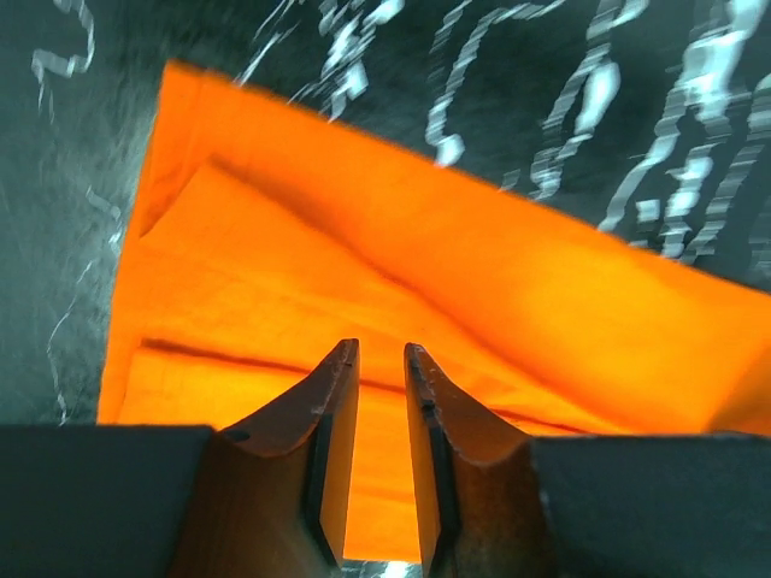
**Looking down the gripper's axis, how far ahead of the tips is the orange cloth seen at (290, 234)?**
5.7 cm

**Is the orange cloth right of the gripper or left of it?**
left

